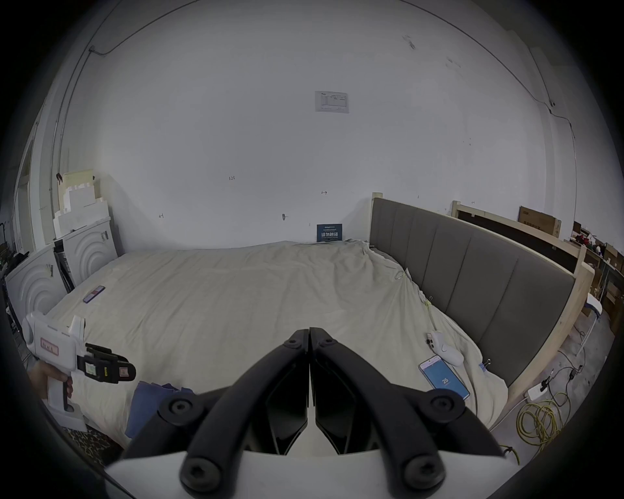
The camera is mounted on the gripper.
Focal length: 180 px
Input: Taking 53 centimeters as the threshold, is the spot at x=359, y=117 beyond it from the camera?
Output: Yes.
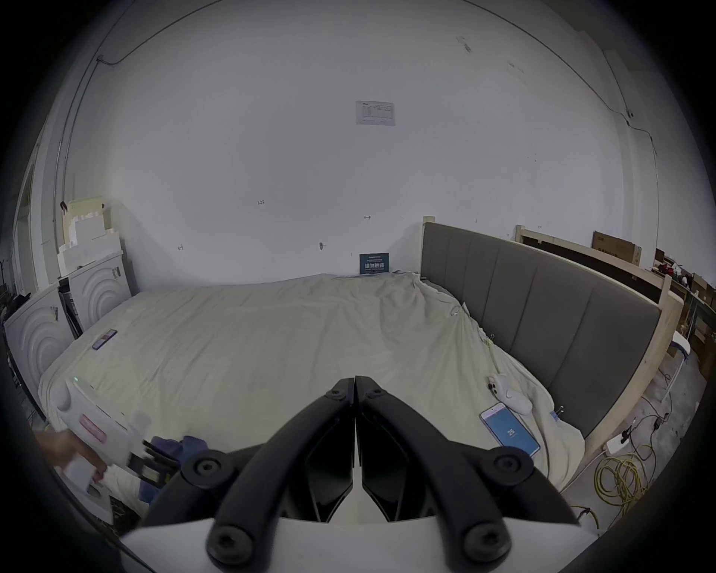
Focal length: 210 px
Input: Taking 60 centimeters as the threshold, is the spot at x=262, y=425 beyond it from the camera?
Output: No.
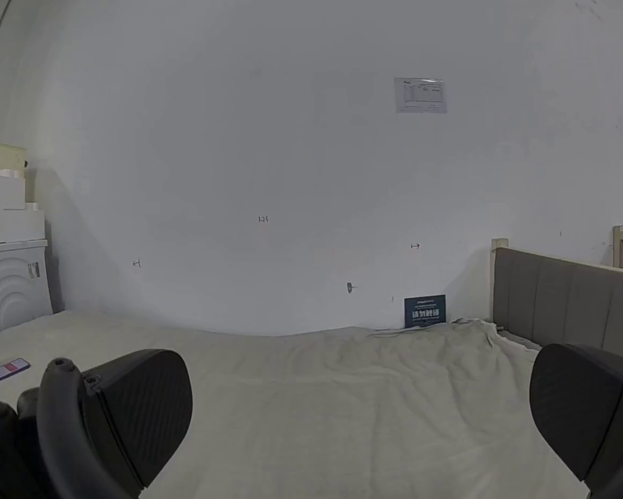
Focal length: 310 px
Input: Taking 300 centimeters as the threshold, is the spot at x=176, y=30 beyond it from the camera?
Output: No.
